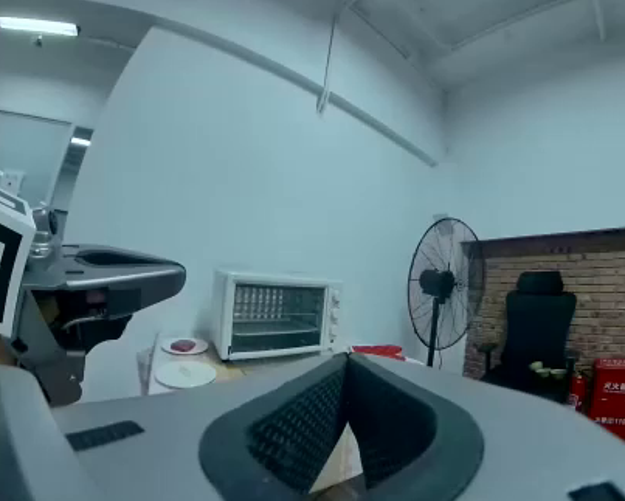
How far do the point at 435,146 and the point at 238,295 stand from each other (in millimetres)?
2055

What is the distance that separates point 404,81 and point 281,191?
1578 millimetres

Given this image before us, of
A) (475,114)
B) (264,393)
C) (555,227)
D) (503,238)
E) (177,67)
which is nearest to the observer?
(264,393)

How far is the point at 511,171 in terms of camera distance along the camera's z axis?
141.0cm

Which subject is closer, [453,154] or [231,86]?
[231,86]

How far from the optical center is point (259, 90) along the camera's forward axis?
1093mm

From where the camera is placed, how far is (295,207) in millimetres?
1207

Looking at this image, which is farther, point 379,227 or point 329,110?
point 379,227

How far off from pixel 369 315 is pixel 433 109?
2040mm

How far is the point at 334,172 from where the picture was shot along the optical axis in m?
1.338

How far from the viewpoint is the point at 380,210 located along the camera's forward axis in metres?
1.533

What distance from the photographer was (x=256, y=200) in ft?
3.621

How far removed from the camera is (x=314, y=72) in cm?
120.1

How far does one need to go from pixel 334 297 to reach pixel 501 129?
6.760 ft

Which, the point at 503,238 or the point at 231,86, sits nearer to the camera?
the point at 231,86

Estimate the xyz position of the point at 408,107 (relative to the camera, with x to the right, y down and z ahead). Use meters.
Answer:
(0.779, -1.217, 1.671)

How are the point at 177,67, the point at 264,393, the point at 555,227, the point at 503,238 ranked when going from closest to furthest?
1. the point at 264,393
2. the point at 177,67
3. the point at 555,227
4. the point at 503,238

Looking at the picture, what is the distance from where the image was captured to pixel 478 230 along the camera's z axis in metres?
1.655

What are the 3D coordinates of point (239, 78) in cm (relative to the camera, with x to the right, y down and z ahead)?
(-40.2, -86.9, 103.3)

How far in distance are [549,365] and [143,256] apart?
6.672 feet

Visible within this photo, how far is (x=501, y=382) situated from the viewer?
1075 millimetres

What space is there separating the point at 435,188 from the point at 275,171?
4.994 feet

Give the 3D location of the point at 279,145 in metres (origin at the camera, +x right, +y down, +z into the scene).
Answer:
(-0.180, -0.544, 1.161)
